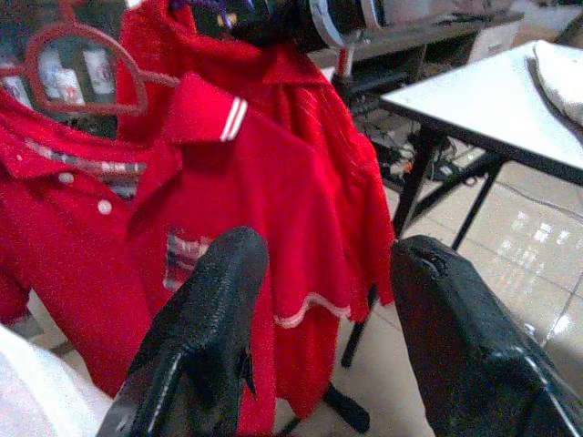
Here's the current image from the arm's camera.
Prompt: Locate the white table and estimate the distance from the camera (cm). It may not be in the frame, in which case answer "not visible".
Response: (493, 101), 56.5 centimetres

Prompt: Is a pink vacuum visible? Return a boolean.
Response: False

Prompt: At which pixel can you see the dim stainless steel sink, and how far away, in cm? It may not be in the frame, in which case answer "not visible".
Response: not visible

